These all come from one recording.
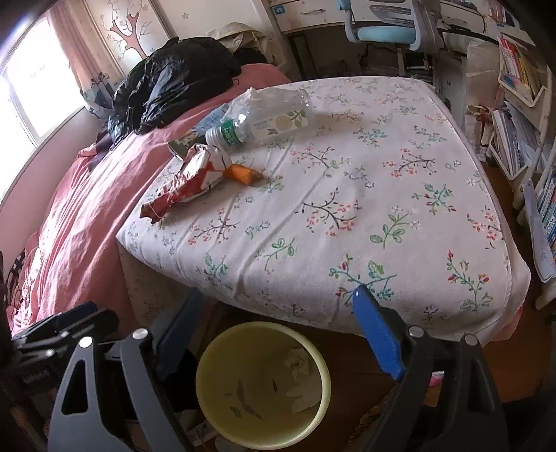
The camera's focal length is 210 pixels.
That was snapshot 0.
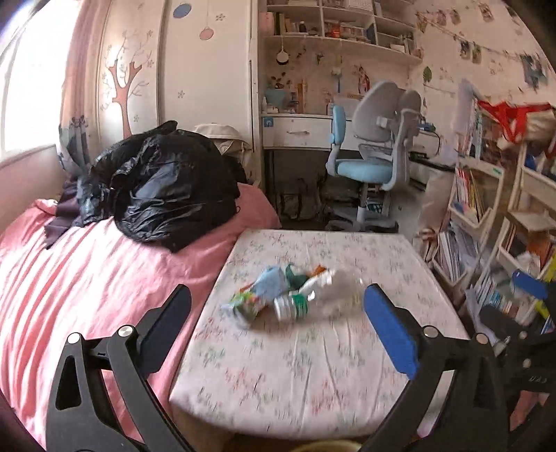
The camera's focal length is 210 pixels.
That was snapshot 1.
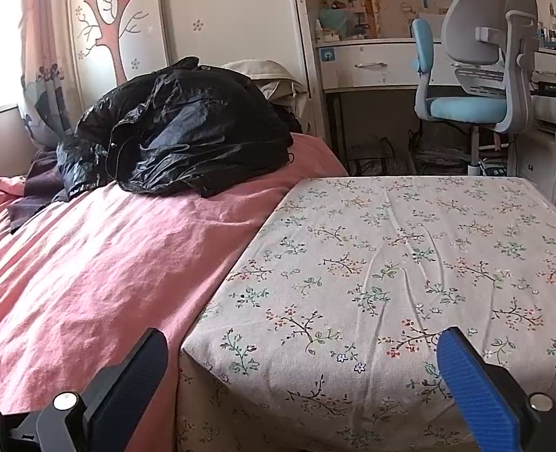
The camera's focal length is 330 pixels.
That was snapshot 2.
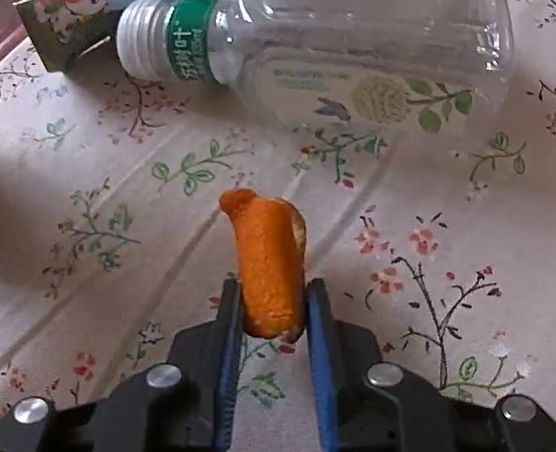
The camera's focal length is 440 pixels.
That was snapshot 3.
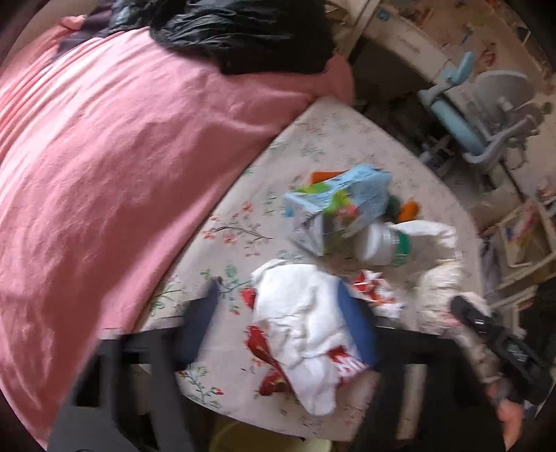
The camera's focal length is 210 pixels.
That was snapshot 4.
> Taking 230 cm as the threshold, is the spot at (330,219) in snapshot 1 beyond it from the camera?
No
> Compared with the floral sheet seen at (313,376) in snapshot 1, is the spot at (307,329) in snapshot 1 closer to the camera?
No
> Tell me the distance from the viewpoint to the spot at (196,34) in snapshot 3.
Roughly 15.7 cm from the viewpoint.
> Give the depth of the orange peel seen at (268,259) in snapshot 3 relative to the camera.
That's 11.5 cm.
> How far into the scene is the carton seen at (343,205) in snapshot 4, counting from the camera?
16.6 cm.
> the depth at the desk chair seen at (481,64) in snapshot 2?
It's roughly 80.9 cm from the lens.
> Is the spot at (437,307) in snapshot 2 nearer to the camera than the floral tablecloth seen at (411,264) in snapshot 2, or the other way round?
That would be the spot at (437,307) in snapshot 2.
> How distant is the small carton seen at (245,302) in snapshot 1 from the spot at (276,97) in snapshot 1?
It's about 139.4 cm.
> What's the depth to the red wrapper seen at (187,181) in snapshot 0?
Around 22.9 cm.
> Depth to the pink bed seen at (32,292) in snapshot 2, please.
The depth is 35.6 cm.
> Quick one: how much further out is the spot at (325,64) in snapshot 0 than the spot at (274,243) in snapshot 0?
104.0 cm behind.
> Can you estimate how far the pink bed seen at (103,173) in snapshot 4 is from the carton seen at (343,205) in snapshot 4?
It's about 19.4 cm.
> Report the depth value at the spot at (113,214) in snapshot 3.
Maybe 17.2 cm.
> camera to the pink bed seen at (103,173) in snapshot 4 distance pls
Its depth is about 12.2 cm.
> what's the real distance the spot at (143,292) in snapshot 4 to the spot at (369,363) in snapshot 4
Close to 14.7 cm.
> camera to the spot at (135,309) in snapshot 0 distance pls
The spot at (135,309) in snapshot 0 sits about 30.3 cm away.
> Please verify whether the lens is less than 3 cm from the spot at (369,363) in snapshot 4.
No
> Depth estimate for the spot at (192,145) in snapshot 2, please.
Roughly 68.5 cm.
